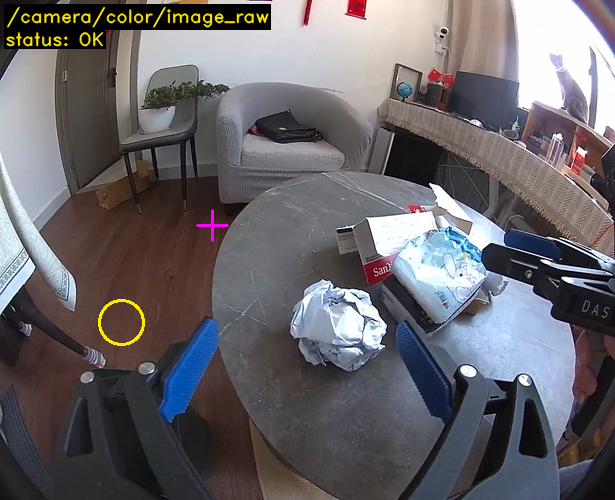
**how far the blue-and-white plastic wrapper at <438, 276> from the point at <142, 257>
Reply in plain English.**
Straight line: 1088 mm.

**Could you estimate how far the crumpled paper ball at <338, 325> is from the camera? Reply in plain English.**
Estimated at 116 mm.

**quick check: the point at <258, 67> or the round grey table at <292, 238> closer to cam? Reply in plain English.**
The round grey table at <292, 238> is closest.

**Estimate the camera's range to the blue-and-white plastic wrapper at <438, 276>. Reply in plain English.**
Estimated at 143 mm.

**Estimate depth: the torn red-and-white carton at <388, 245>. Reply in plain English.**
It's roughly 170 mm from the lens.

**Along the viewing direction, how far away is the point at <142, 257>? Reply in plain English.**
The depth is 866 mm.

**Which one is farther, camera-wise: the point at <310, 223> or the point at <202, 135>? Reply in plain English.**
Probably the point at <202, 135>.

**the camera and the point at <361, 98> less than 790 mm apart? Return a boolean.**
False

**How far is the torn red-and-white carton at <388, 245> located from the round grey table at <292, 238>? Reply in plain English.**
My estimate is 94 mm.

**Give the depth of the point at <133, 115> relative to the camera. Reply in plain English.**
1078 mm from the camera.

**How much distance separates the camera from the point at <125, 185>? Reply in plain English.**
1226 mm, roughly.

